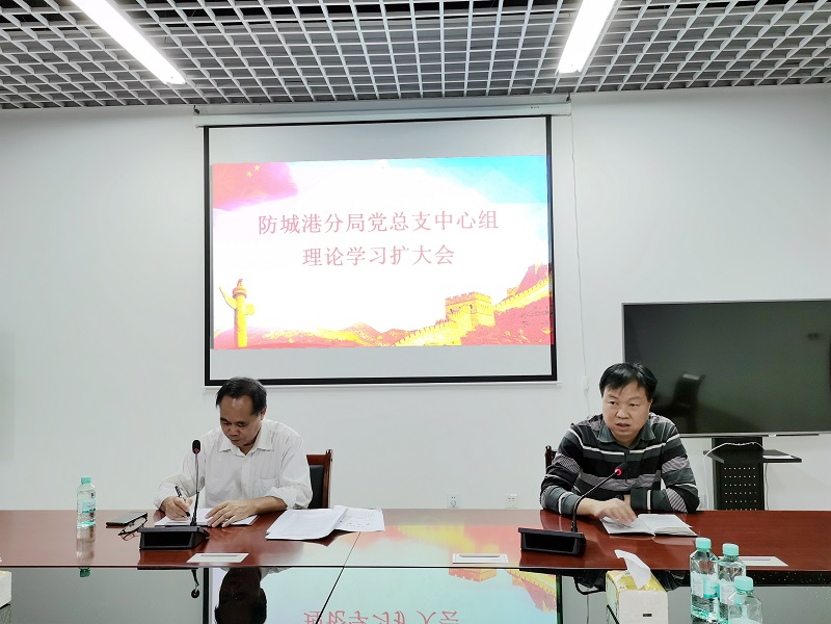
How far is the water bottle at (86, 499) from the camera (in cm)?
211.4
